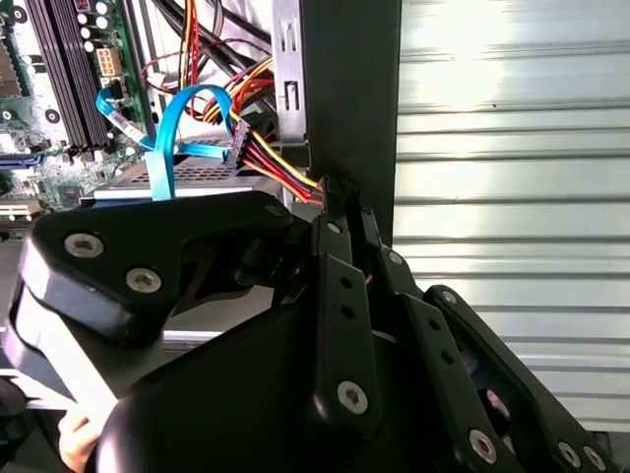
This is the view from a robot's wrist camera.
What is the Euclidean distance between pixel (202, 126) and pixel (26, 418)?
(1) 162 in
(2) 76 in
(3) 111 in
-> (2)
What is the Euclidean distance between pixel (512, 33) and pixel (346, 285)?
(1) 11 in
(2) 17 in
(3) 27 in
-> (1)
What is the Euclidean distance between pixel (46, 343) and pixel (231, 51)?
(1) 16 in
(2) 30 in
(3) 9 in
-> (3)
